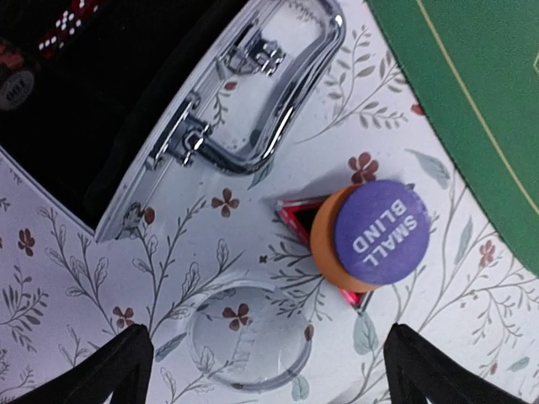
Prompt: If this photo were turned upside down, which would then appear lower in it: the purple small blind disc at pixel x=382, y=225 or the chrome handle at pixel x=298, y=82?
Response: The chrome handle.

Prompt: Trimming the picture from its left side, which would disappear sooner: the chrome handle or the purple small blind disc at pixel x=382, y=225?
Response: The chrome handle.

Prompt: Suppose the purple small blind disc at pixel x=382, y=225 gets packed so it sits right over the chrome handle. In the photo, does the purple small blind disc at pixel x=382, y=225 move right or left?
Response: Left.

